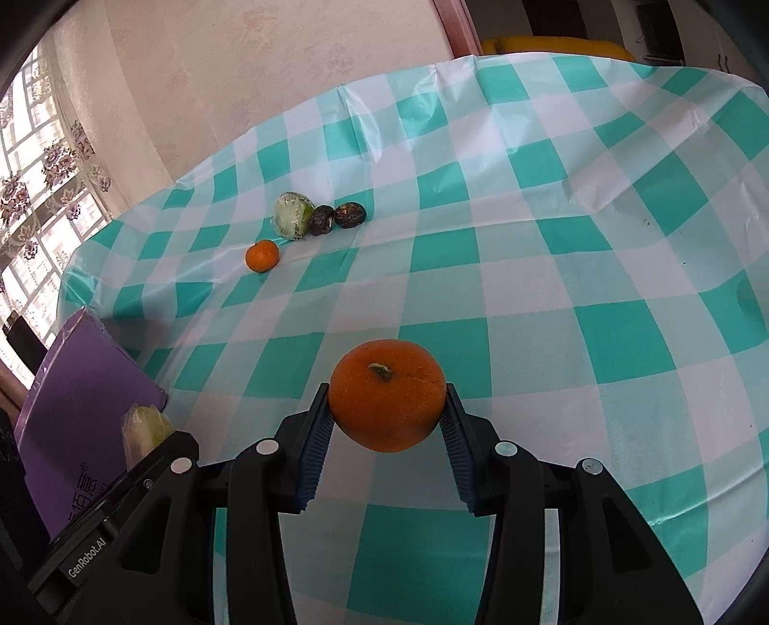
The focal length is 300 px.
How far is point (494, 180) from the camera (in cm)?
28.0
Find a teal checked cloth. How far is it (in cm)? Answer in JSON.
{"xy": [567, 226], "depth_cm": 21.2}
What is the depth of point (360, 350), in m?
0.110
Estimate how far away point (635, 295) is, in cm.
14.3
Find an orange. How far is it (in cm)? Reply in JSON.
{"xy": [388, 387], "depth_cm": 9.6}
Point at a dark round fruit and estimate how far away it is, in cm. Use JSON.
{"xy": [348, 216], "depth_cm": 32.1}
